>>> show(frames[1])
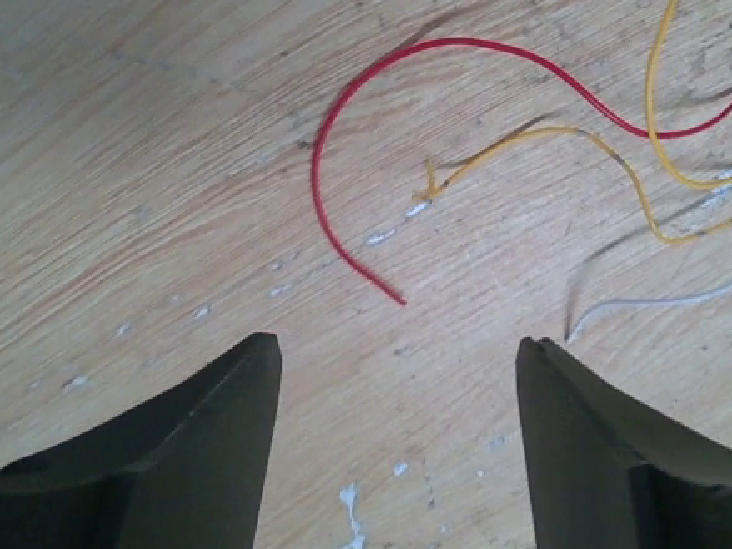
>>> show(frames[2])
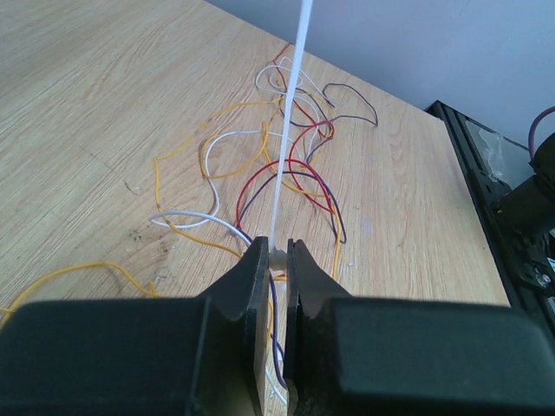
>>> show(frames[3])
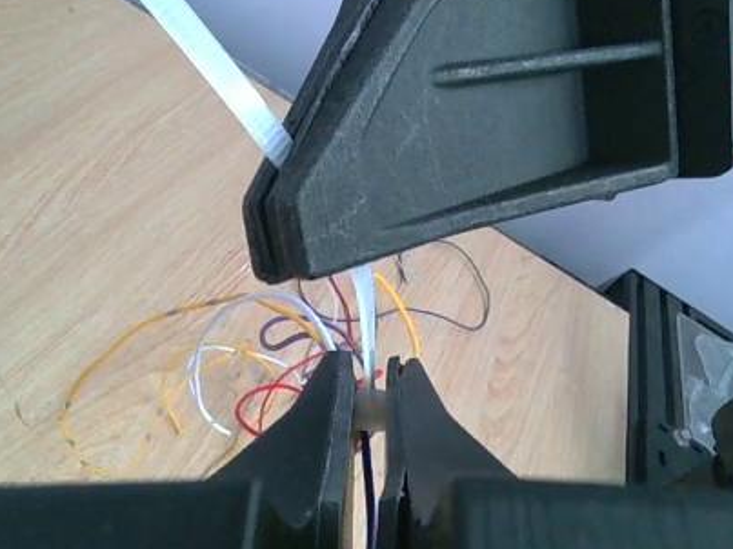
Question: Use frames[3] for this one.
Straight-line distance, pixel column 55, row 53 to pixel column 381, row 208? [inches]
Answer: 22.1 in

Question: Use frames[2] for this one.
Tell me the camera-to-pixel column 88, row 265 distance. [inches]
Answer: 8.1 in

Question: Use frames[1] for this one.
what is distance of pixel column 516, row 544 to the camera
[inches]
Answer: 11.4 in

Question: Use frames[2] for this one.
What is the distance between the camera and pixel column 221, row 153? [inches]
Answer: 12.5 in

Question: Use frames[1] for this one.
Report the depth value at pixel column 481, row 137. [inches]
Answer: 8.0 in

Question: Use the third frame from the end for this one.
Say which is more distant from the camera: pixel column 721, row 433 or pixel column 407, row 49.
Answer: Pixel column 721, row 433

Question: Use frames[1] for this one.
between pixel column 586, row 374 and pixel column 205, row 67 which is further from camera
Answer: Pixel column 205, row 67

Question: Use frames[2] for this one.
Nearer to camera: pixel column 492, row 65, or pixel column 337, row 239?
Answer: Pixel column 337, row 239

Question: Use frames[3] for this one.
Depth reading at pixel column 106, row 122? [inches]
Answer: 21.5 in

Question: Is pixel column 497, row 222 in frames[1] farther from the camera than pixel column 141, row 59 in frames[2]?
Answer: No

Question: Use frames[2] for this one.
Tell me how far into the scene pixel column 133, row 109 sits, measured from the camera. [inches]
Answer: 12.1 in

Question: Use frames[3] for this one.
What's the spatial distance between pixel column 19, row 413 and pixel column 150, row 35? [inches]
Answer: 16.0 in

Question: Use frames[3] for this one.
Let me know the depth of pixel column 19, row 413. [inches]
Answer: 14.4 in

